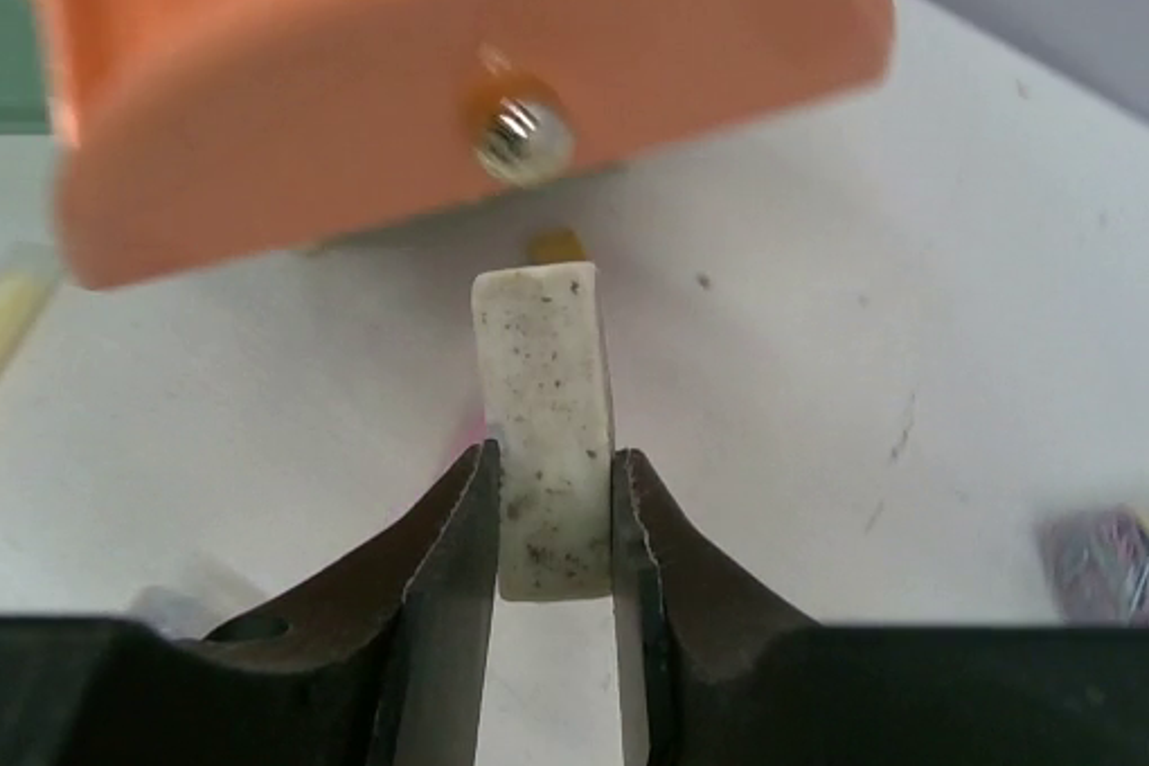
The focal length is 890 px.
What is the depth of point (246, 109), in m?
0.159
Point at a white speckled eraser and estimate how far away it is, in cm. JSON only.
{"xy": [537, 314], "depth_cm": 15.9}
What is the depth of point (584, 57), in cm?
17.3
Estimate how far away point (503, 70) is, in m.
0.170
